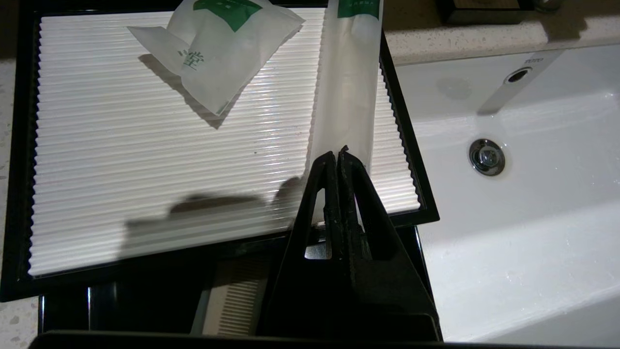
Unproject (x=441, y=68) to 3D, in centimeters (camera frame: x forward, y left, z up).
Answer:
(33.5, -14.1, 11.9)

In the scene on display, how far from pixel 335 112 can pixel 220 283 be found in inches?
5.10

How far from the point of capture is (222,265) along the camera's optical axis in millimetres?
204

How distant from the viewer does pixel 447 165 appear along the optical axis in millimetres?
431

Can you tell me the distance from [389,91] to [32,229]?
0.207m

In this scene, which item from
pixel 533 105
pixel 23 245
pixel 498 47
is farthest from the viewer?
pixel 533 105

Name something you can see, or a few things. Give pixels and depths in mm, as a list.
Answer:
- tube (346, 97): 169 mm
- drawer (121, 300): 194 mm

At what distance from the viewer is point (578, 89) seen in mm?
446

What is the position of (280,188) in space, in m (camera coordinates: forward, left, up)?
(0.176, 0.017, -0.005)

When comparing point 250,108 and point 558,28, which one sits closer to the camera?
point 250,108

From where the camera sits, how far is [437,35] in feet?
1.027

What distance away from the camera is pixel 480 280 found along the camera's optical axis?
1.253 feet

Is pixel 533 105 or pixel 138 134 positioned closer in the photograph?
pixel 138 134

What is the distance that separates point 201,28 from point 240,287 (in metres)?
0.153

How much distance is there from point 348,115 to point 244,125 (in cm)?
6.3

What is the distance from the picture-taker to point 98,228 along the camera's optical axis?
15.3 cm

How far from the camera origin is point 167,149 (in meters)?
0.172

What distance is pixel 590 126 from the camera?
1.569ft
